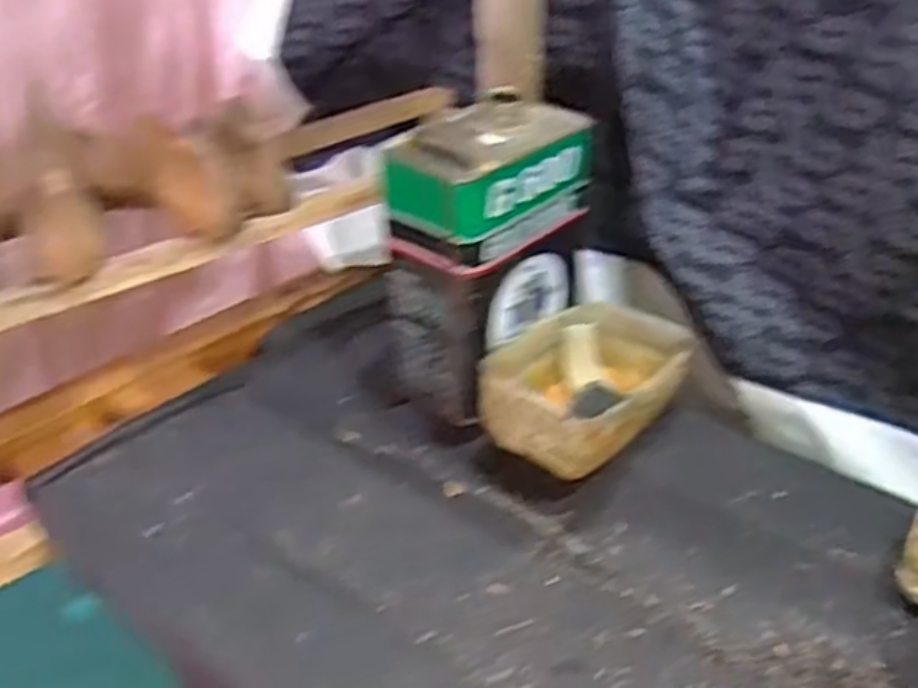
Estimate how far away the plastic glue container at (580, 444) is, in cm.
82.7
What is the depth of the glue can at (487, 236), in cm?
84.1
